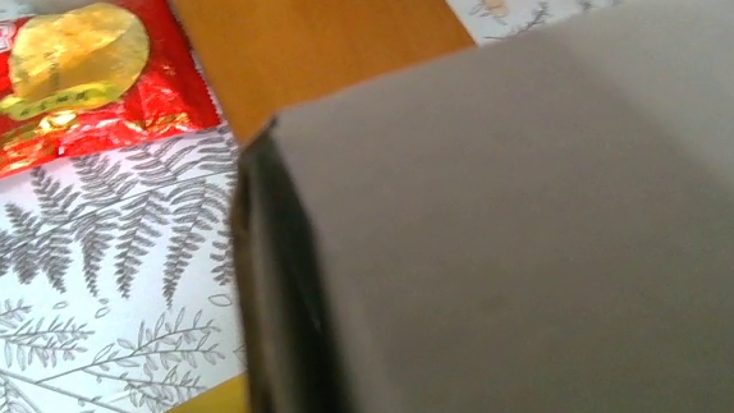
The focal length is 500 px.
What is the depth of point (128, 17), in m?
0.23
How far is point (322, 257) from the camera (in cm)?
9.7
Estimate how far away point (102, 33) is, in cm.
22.1
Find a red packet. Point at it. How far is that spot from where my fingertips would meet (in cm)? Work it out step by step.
Where the fingertips would meet: pixel (359, 364), depth ≈ 9.4 cm
Red packet: pixel (96, 78), depth ≈ 21.3 cm
Ahead = object depth − fingertip depth = 21.3 − 9.4 = 11.9 cm
Right of the fingertips ≈ -11.1 cm
Down from the fingertips ≈ -7.9 cm
Distance = √(ahead² + right² + down²) = √(11.9² + (-11.1)² + (-7.9)²) = 18.1 cm
